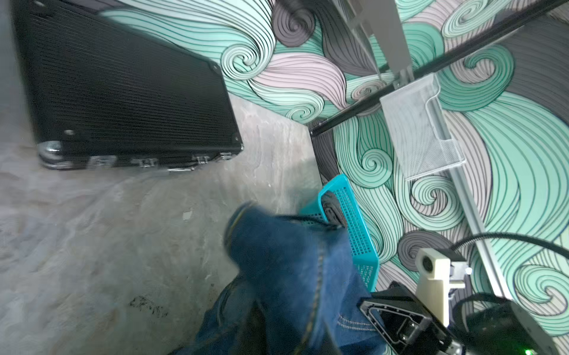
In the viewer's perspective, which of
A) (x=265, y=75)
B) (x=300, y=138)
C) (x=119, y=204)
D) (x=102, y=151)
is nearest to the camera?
(x=102, y=151)

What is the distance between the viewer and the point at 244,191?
0.431 metres

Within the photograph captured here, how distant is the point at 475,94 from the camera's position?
1.838 ft

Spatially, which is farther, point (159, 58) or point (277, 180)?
point (277, 180)

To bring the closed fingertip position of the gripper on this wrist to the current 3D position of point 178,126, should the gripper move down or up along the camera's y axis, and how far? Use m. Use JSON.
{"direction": "up", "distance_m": 0.124}

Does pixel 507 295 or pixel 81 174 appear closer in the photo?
pixel 81 174

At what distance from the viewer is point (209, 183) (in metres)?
0.373

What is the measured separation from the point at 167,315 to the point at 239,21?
1.657 feet

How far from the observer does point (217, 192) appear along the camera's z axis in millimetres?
384

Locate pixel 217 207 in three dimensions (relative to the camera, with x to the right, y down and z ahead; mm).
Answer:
(-122, 50, 377)

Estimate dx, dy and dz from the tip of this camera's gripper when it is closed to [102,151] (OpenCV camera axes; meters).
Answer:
(-0.206, -0.081, 0.134)

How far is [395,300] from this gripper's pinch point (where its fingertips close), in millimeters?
249

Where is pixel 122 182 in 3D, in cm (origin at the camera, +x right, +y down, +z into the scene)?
(-22.3, 0.4, 27.9)

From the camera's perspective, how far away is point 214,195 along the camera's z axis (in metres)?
0.376

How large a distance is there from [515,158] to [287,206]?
0.614 m

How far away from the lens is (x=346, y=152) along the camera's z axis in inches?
30.88

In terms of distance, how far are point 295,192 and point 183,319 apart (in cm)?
37.6

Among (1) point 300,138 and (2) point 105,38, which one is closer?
(2) point 105,38

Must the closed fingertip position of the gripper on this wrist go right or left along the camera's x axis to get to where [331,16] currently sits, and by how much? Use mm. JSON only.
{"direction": "right", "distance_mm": 113}

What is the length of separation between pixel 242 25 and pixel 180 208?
0.364m

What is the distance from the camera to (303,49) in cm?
50.5

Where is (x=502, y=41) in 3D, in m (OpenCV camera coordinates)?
(0.584, -0.341, 0.525)

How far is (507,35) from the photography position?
0.518 meters

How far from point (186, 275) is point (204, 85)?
29.7 centimetres

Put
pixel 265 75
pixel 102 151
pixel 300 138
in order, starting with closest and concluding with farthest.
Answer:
pixel 102 151 < pixel 265 75 < pixel 300 138

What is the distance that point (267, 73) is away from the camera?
1.734 ft

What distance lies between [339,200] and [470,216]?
0.366 m
